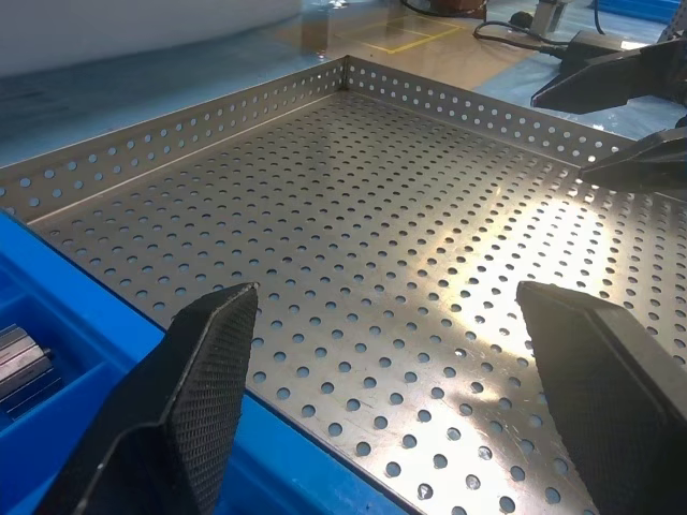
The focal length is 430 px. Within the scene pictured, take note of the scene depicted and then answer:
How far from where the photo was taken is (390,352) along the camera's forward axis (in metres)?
0.220

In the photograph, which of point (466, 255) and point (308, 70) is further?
point (308, 70)

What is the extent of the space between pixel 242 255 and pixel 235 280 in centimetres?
2.3

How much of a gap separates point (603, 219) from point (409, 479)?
27.8 centimetres

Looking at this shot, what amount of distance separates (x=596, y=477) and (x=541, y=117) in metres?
0.412

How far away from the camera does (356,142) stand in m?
0.413

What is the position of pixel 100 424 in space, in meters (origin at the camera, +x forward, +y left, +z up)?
(0.059, 0.035, -0.023)

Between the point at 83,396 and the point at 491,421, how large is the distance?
0.171m

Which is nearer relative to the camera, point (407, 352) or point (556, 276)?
point (407, 352)

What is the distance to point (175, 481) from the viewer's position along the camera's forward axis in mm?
62

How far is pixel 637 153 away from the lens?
184 millimetres

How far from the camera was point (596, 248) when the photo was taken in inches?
12.07

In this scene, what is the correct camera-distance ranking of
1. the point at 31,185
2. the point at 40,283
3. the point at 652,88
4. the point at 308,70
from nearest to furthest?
the point at 40,283 → the point at 652,88 → the point at 31,185 → the point at 308,70

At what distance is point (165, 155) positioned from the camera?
0.345 metres

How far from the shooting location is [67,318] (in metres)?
0.163

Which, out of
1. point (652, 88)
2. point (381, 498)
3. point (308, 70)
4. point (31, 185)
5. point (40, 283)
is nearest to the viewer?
point (381, 498)

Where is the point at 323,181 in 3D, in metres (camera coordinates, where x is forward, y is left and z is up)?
(0.347, 0.018, 0.065)

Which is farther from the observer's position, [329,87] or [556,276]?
[329,87]

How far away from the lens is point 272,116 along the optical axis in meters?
0.433

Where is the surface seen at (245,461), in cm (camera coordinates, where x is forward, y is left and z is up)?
(12.5, 3.0, -6.1)

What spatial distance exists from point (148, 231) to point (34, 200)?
0.253ft

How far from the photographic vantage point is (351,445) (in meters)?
0.181

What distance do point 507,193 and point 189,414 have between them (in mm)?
343
